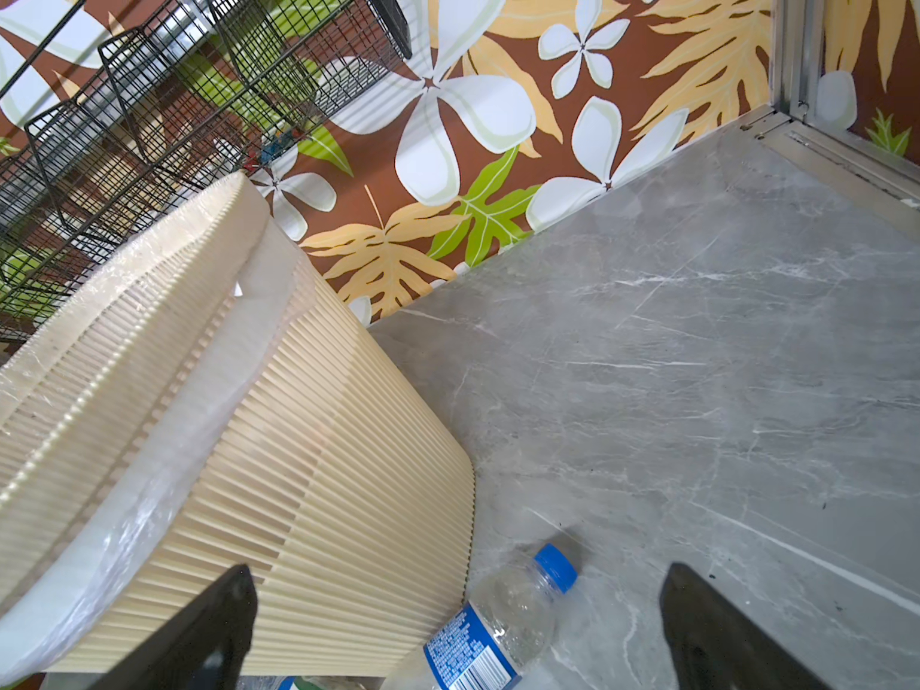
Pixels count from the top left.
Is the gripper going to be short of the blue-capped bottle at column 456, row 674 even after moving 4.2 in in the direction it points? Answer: Nope.
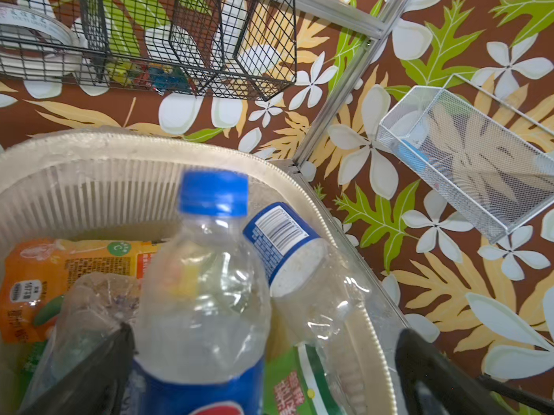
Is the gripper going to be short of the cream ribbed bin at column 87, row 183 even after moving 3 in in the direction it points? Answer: Yep.
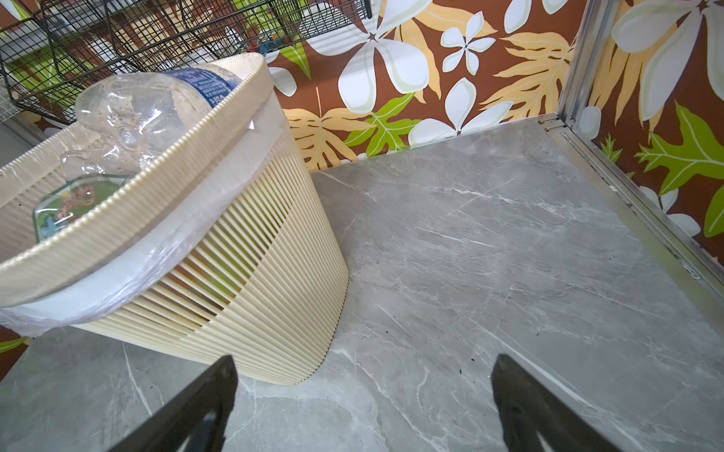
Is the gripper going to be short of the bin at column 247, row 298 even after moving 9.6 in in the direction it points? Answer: Nope.
